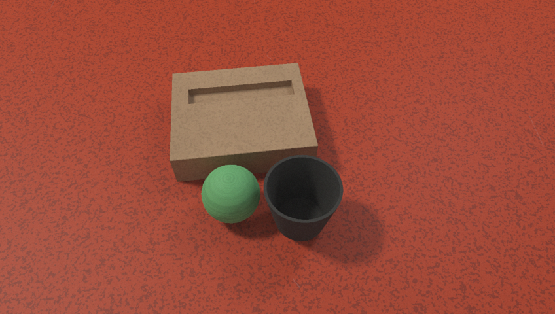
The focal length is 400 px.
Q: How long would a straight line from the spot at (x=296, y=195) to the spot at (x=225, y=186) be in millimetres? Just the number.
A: 84
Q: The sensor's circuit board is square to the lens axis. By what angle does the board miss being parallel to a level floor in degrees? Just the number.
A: 36
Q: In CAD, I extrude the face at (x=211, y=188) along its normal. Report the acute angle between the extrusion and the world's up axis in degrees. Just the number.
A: 38
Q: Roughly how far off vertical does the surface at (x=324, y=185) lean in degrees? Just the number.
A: 10
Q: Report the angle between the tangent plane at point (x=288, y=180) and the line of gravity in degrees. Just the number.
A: 10
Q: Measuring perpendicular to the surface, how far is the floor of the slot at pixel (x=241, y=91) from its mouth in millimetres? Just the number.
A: 9
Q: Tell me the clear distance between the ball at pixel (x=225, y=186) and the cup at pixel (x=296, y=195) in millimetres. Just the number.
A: 10
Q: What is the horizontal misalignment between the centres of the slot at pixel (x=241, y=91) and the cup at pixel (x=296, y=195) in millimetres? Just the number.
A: 155
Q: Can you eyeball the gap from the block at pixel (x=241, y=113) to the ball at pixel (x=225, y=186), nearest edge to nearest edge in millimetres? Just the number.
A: 12
